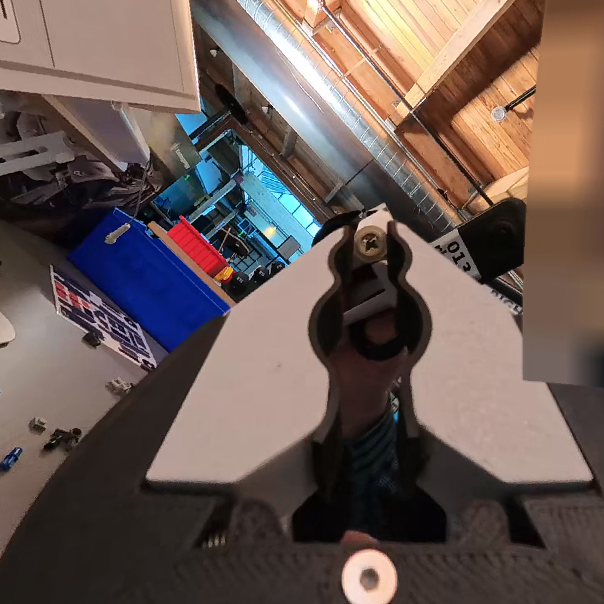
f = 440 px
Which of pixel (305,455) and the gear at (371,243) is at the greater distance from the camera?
The gear at (371,243).

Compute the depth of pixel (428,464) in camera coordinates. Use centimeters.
Approx. 6.9 cm.

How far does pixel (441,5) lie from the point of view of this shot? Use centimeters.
Approx. 322.6 cm.

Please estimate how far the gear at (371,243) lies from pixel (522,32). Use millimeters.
Approx. 3644 mm.

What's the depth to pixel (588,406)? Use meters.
Approx. 0.068 m.

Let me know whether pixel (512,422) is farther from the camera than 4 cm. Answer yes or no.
Yes.

